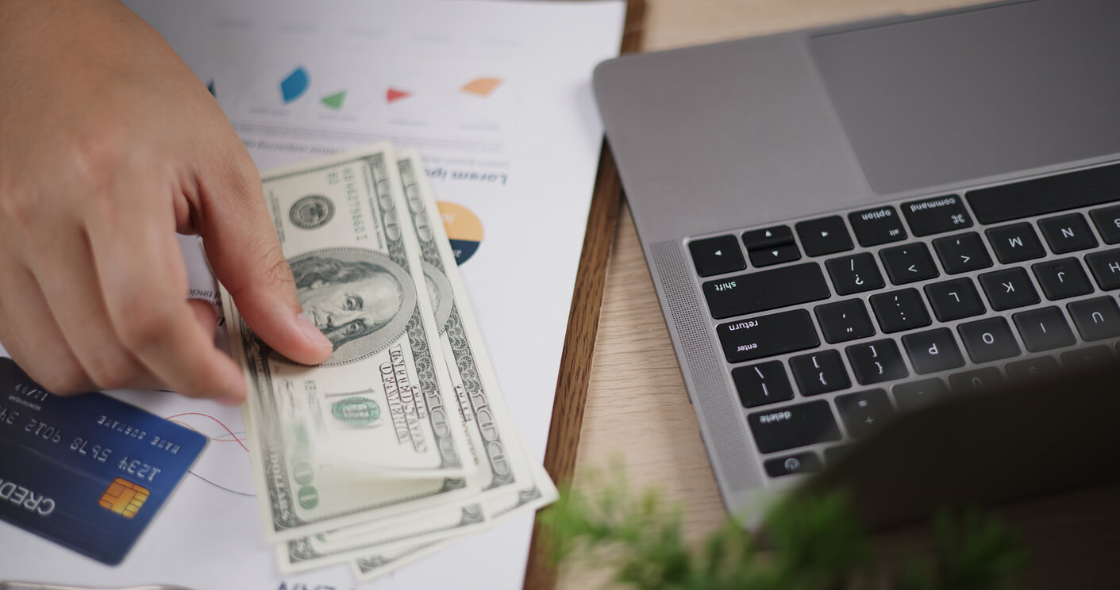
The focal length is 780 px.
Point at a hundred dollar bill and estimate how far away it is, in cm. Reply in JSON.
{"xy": [373, 363], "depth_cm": 29.5}
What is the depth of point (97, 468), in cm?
27.3
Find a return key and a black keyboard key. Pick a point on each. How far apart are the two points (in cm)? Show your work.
Return key: at (767, 335), depth ≈ 27.7 cm
Black keyboard key: at (765, 290), depth ≈ 28.6 cm
Gap in the image plane ≈ 1.6 cm
Depth gap = 28.6 − 27.7 = 0.9 cm
Total distance = √(gap in the image plane² + depth gap²) = √(1.6² + 0.9²) = 1.8 cm
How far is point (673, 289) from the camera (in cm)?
29.0
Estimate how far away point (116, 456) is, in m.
0.275
